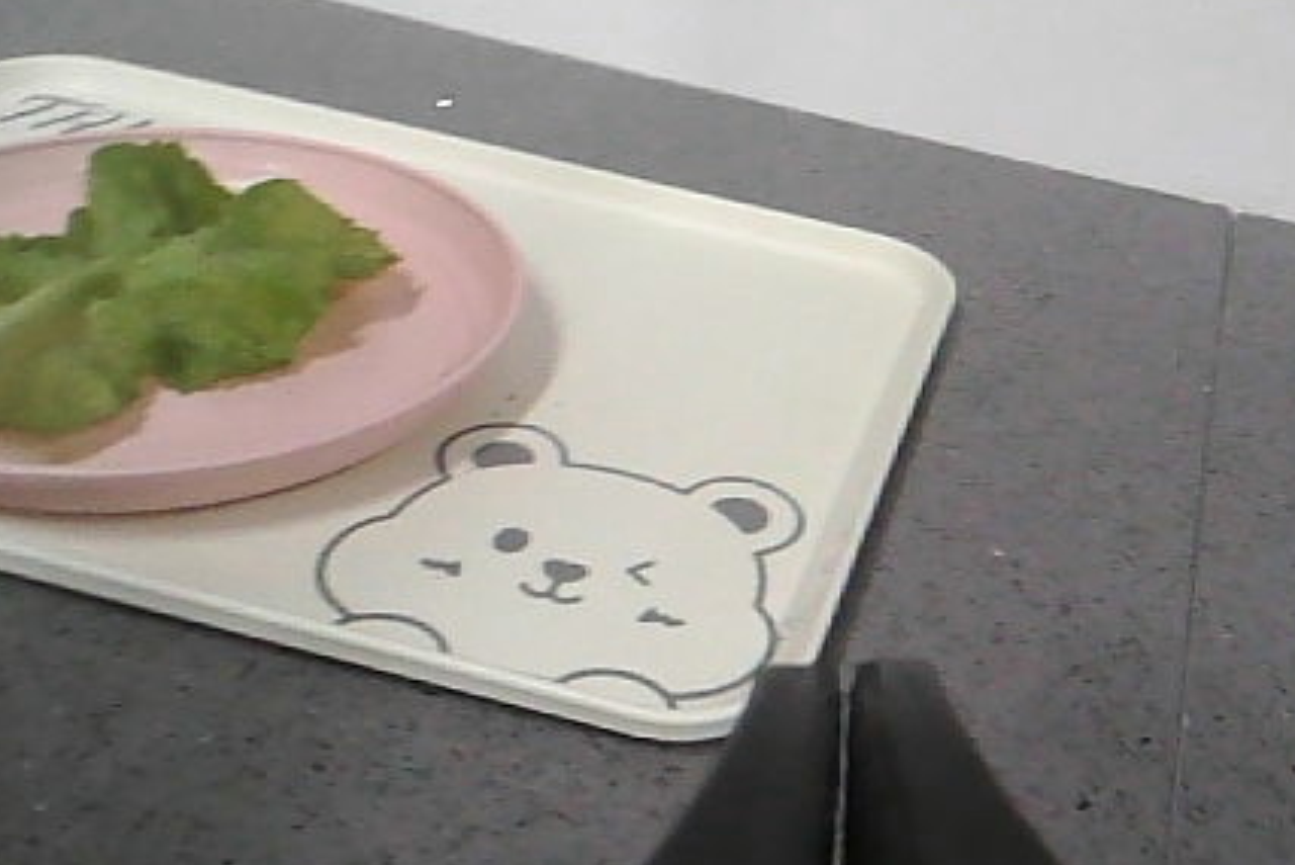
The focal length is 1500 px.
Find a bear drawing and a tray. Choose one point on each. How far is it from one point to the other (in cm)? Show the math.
Bear drawing: at (550, 566), depth ≈ 38.8 cm
Tray: at (623, 529), depth ≈ 40.6 cm
Difference in the image plane ≈ 1.8 cm
Depth difference = 40.6 - 38.8 = 1.8 cm
Straight-line distance = √(difference in the image plane² + depth difference²) = √(1.8² + 1.8²) = 2.5 cm
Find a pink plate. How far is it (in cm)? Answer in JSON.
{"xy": [407, 332], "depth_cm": 46.6}
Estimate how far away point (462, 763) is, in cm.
33.0
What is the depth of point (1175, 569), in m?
0.432
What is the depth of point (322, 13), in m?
0.720
